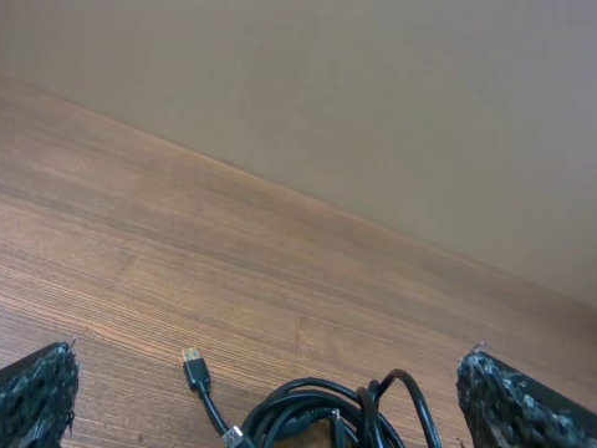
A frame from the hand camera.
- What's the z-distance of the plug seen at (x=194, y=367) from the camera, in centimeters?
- 27.9 cm
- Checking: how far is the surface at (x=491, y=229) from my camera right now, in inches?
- 26.6 in
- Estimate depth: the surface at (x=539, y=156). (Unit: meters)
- 0.617 m
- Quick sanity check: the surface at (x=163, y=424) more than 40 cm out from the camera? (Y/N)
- N
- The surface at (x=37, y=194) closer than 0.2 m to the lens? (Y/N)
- N
